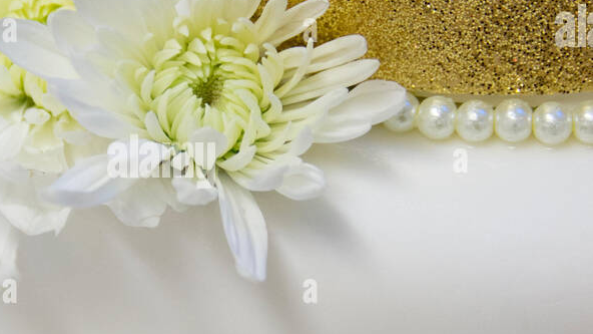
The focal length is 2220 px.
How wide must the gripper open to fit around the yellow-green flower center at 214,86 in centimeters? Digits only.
2.8
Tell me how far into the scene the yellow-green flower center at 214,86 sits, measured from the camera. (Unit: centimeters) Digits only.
41.3
